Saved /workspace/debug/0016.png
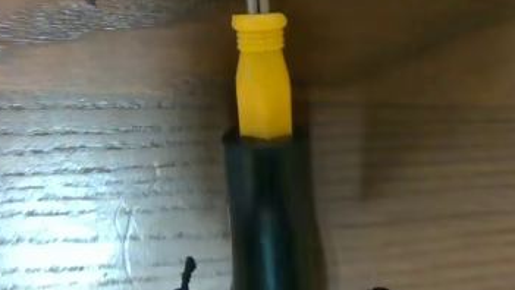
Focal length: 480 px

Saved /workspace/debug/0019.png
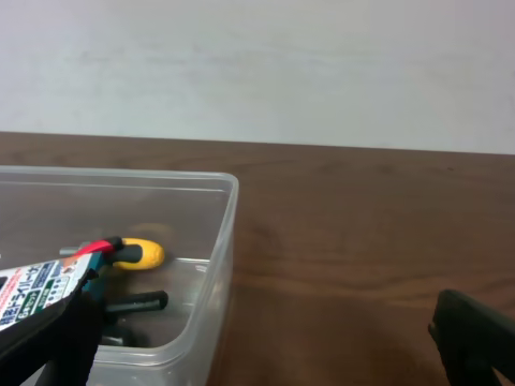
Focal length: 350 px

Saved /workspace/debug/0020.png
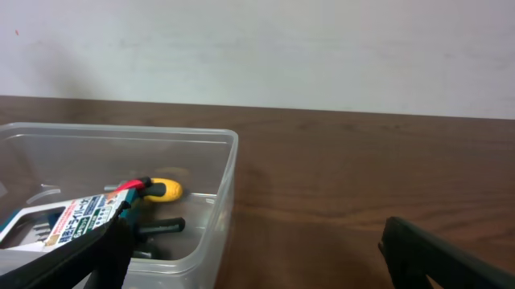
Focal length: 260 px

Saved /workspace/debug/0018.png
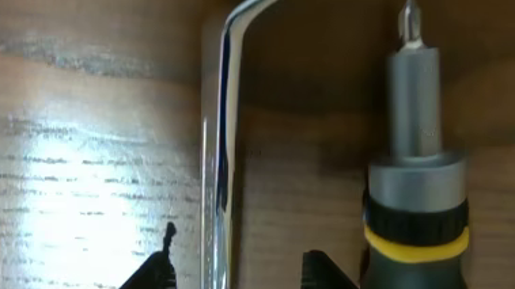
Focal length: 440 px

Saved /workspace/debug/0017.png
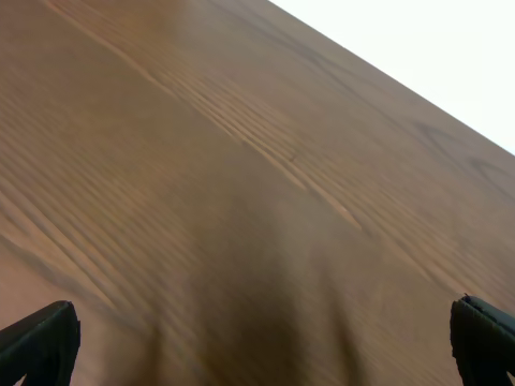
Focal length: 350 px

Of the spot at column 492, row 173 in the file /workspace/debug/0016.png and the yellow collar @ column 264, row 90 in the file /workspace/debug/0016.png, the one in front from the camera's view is the yellow collar @ column 264, row 90 in the file /workspace/debug/0016.png.
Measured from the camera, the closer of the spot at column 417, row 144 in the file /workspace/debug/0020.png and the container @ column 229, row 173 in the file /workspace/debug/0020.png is the container @ column 229, row 173 in the file /workspace/debug/0020.png.
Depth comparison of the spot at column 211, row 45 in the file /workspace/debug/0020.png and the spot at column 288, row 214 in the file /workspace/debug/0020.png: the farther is the spot at column 211, row 45 in the file /workspace/debug/0020.png.
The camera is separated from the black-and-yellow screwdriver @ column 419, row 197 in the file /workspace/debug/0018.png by 10.2 centimetres.
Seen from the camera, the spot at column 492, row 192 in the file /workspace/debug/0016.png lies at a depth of 11.7 centimetres.
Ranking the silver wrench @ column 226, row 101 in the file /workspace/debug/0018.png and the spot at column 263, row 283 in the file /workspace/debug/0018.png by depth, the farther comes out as the spot at column 263, row 283 in the file /workspace/debug/0018.png.
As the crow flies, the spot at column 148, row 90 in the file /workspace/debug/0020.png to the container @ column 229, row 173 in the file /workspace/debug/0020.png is 48.3 centimetres.
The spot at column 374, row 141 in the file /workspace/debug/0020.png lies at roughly 47.8 centimetres from the camera.
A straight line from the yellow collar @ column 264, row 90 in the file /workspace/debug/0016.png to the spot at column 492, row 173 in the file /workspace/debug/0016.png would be 6.5 centimetres long.
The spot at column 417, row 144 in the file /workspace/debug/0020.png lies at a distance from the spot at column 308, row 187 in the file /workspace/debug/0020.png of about 25.0 centimetres.
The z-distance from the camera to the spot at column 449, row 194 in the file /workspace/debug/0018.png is 10.2 centimetres.
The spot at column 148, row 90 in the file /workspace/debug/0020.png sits 64.0 centimetres from the camera.
